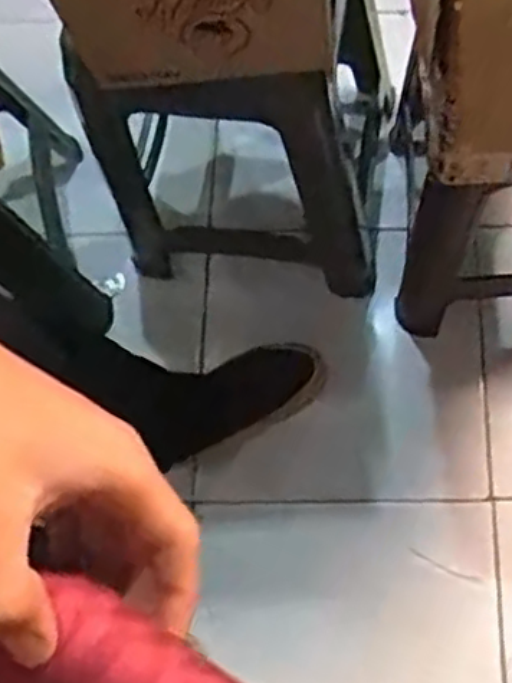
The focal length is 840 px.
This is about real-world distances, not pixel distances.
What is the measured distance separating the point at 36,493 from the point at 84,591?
0.049 m

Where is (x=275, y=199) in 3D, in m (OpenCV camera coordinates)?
(0.034, -0.228, 1.332)

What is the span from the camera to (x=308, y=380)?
3.863ft

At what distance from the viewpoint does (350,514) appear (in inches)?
46.24

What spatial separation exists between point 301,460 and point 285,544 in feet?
0.375

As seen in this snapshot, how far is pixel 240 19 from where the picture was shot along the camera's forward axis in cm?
72.0

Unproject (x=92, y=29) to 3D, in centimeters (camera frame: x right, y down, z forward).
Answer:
(-13.7, -26.7, 72.4)

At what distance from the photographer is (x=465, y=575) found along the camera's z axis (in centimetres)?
112.0

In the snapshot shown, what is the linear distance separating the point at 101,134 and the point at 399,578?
68.8 centimetres

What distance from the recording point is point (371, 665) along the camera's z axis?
1139mm

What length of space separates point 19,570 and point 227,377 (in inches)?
37.18

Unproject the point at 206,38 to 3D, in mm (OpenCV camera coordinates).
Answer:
(-42, -270, 742)

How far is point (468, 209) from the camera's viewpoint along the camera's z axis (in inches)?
44.54

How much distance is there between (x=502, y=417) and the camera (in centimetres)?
118.1

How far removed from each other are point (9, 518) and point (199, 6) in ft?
1.785

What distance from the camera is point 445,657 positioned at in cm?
111.3

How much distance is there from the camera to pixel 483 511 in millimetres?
1141
